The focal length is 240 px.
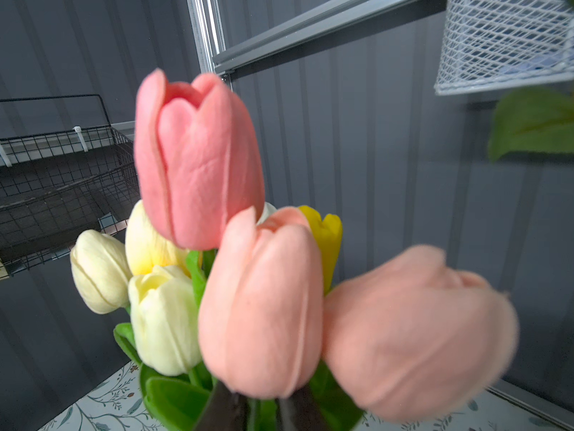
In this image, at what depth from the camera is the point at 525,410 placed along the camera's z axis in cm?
32.8

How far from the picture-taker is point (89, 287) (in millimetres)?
107

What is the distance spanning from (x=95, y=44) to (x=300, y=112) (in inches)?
13.61

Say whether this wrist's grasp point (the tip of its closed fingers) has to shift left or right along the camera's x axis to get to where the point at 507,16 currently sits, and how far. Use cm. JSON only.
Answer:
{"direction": "right", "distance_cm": 16.9}

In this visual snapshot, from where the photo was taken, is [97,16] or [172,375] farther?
[97,16]

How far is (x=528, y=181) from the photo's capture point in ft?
0.90

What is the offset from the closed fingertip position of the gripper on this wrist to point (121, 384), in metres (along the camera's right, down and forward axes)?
(-0.269, 0.216, 0.287)

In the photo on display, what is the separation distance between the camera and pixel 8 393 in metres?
0.33

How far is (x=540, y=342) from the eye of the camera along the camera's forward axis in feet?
1.08

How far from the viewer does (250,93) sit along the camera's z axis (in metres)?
0.47

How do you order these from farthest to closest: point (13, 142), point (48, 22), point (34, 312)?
1. point (34, 312)
2. point (48, 22)
3. point (13, 142)

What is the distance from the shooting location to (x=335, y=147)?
1.309 feet

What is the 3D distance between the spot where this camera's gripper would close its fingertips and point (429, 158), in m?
0.32

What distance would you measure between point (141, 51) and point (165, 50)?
1.84 inches

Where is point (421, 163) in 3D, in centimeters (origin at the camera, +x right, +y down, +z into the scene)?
(17.4, -6.4, 33.4)

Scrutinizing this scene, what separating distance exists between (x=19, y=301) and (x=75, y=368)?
0.490 ft

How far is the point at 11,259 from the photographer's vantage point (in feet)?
0.71

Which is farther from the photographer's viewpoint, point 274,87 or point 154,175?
point 274,87

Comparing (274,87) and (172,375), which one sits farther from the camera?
(274,87)

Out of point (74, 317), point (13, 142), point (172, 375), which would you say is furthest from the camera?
point (74, 317)

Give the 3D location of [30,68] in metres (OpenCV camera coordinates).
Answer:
(-0.361, -0.193, 0.300)

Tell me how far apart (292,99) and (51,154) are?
381 millimetres

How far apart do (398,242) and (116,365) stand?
56.1 cm

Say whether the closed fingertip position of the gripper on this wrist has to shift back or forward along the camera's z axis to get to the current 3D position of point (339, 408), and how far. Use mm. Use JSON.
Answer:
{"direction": "back", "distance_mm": 33}

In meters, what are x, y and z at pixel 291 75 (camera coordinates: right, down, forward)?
(0.005, -0.220, 0.405)

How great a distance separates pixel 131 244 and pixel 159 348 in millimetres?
41

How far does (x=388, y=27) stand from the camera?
30.1 centimetres
